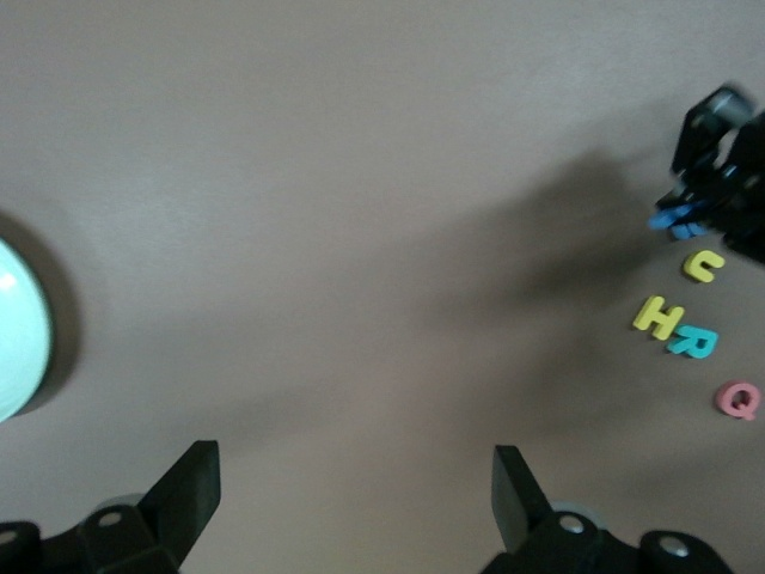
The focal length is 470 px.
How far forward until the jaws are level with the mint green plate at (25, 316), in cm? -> 23.0 centimetres.
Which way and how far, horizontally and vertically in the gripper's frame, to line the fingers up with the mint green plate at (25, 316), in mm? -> 298 millimetres left and 21 millimetres up.
